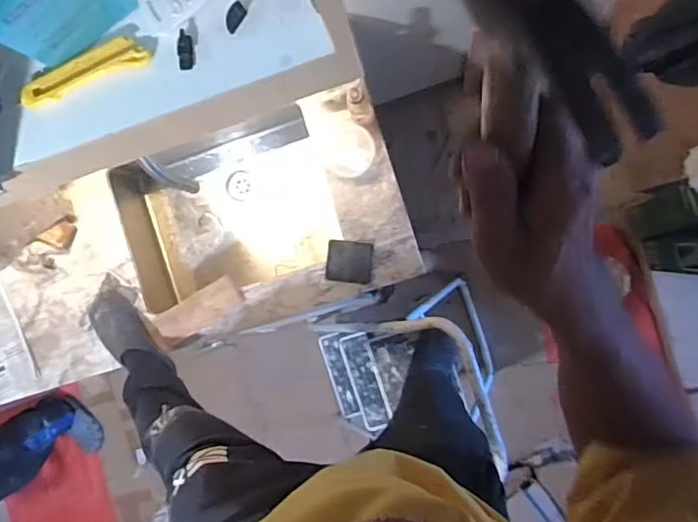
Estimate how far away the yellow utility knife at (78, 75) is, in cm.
58.2
